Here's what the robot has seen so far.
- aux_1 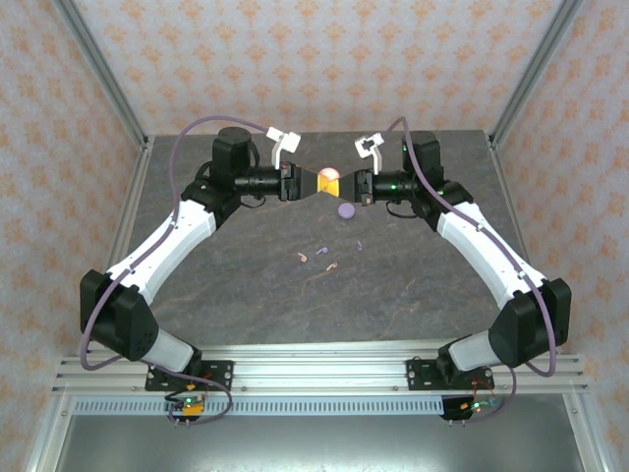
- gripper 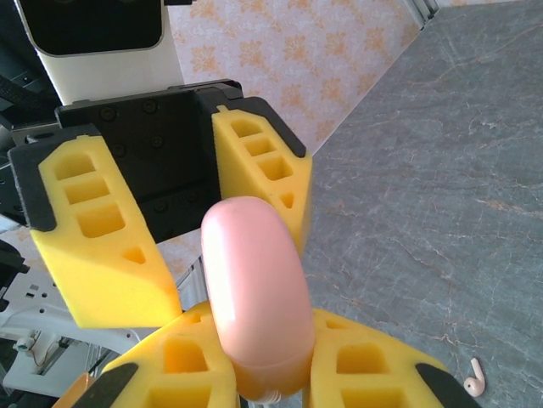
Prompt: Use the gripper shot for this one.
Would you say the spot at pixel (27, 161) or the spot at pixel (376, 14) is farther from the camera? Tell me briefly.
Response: Looks like the spot at pixel (376, 14).

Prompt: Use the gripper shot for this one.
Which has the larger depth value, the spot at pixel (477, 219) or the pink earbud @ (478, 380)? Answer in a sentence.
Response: I'd go with the spot at pixel (477, 219).

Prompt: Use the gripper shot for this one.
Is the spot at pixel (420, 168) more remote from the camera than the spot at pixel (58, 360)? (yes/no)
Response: no

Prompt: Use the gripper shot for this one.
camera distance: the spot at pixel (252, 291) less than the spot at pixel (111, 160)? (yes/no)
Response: yes

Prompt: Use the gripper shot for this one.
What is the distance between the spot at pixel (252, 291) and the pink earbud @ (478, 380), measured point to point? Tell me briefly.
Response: About 13.4 inches, straight-line.

